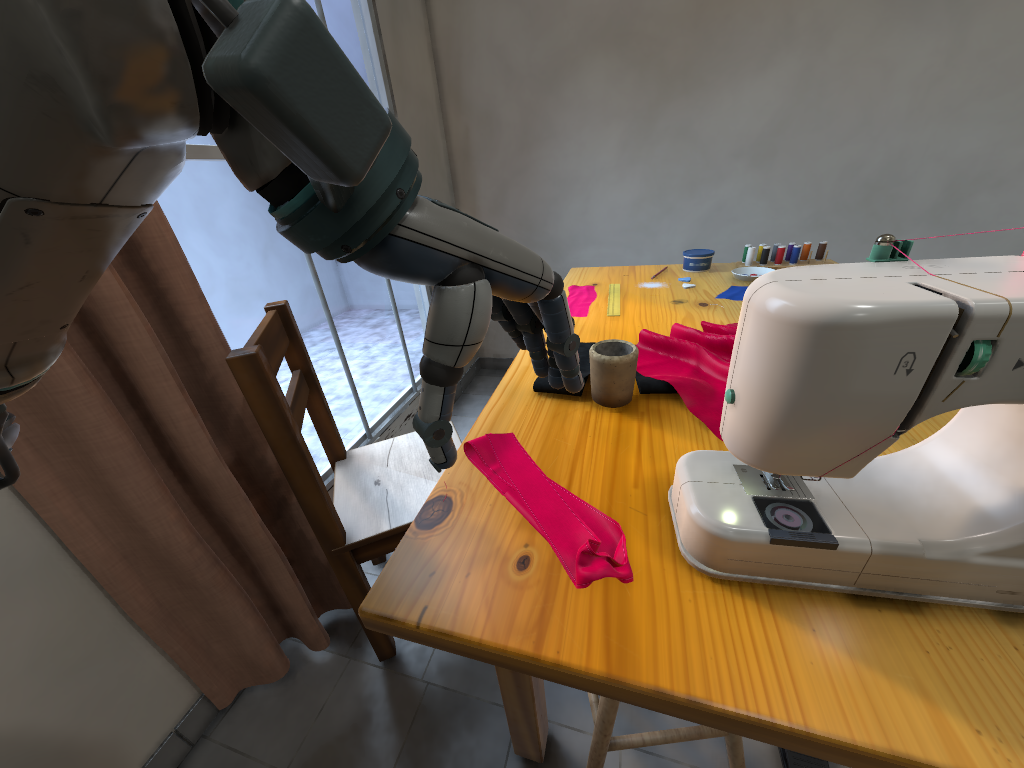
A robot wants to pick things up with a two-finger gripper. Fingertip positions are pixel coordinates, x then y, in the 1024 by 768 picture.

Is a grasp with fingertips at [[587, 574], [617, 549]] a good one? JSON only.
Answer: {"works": false, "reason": "too_narrow"}

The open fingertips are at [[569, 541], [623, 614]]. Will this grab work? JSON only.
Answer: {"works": true}

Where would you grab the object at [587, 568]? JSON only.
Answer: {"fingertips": [[568, 590], [633, 536]]}

